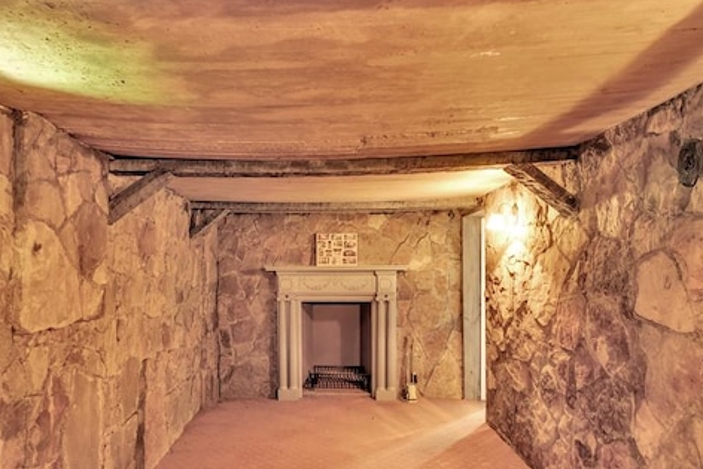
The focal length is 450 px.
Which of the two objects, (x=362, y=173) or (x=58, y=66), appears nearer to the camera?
(x=58, y=66)

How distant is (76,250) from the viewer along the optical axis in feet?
7.05

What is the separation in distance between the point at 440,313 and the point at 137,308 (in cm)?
329

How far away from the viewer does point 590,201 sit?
101 inches

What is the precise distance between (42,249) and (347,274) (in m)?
3.43

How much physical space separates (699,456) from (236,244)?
4.20m

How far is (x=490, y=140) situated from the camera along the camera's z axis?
2422 mm

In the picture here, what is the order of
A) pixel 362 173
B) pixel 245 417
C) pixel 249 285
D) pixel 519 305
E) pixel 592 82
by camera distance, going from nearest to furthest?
pixel 592 82 < pixel 362 173 < pixel 519 305 < pixel 245 417 < pixel 249 285

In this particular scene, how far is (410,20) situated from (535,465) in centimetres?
304

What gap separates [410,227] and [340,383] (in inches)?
77.9

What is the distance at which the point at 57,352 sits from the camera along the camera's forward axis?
6.46 ft

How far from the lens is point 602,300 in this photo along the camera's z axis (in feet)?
7.96

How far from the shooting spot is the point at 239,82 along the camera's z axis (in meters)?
1.52

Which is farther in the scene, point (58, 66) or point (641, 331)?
point (641, 331)

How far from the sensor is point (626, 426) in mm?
2184

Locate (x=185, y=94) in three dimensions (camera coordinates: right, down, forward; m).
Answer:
(-0.60, -0.50, 1.62)

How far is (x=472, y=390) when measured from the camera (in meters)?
4.96

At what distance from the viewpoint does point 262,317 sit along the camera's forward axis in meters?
4.97

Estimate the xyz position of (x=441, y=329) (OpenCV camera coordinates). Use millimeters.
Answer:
(985, 1068, 5074)

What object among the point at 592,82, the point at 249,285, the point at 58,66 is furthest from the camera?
the point at 249,285

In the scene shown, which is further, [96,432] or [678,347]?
[96,432]

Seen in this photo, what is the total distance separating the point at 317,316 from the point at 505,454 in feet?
9.00

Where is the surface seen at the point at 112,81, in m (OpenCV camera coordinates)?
(-0.80, -0.51, 1.48)
